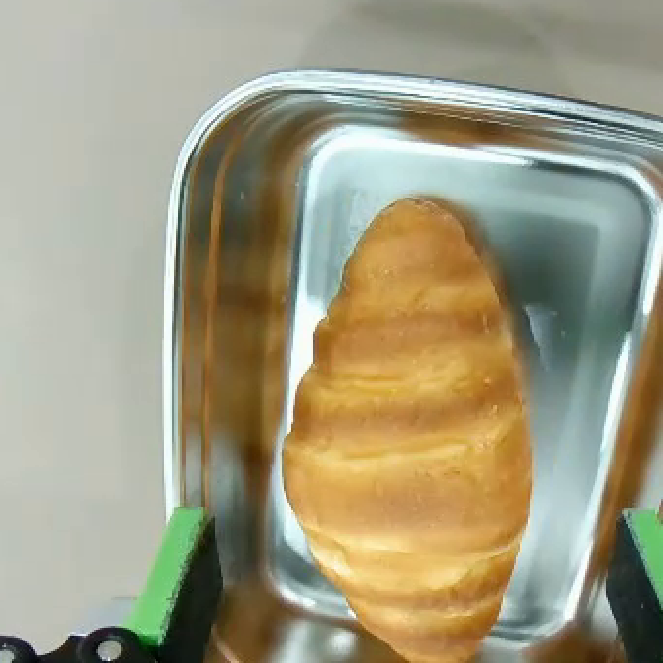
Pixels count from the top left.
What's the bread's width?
6.4 cm

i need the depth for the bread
16.8 cm

